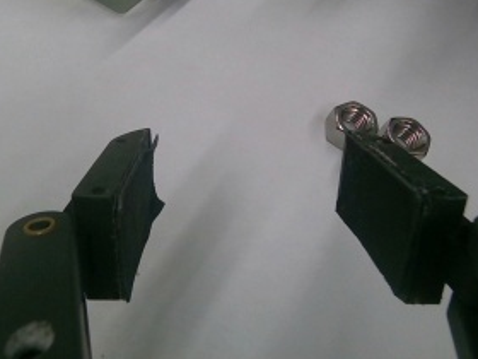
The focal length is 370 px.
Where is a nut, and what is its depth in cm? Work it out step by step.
Position in the image: (352, 117)
Edges: (326, 132), (373, 113)
Span in pixels = sqrt((373 - 326)^2 + (132 - 113)^2) = 51 px
True span: about 2.3 cm
Distance = focal length * true span / span in pixels = 370 * 2.3 / 51 = 16.7 cm
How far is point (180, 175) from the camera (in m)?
0.161
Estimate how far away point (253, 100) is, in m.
0.185
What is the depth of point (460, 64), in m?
0.216
